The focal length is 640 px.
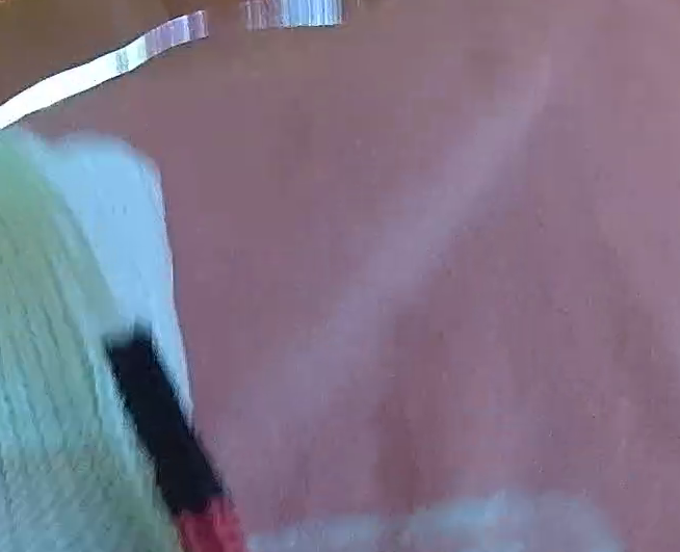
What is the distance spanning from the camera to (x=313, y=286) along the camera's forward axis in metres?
0.207

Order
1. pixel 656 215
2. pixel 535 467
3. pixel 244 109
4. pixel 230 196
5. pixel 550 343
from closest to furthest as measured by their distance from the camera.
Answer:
pixel 535 467
pixel 550 343
pixel 656 215
pixel 230 196
pixel 244 109

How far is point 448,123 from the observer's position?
0.850 ft

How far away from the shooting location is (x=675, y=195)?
0.220 metres

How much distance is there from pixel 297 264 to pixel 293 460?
2.87 inches

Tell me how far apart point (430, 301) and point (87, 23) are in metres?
0.303

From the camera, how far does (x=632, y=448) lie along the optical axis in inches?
6.12

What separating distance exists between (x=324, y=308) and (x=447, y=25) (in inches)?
7.93

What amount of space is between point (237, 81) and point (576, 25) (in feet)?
0.595

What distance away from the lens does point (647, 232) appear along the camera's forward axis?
0.208 m

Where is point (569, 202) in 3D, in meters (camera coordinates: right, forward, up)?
(0.082, 0.220, 0.030)

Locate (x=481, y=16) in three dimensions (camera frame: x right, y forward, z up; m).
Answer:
(0.080, 0.326, 0.145)

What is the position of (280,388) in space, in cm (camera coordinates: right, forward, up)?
(-1.7, 18.2, -3.2)

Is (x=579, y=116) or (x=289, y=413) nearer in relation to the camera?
(x=289, y=413)

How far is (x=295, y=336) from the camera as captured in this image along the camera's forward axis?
194mm

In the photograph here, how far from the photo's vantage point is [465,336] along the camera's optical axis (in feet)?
0.610

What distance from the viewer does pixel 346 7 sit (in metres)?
0.368

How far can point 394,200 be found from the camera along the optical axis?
23.1 cm

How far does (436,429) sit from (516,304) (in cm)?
5.0

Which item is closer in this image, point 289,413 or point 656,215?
point 289,413

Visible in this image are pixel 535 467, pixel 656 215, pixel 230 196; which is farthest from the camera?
pixel 230 196

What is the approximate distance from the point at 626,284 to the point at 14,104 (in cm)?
37.3

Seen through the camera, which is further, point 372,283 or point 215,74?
point 215,74
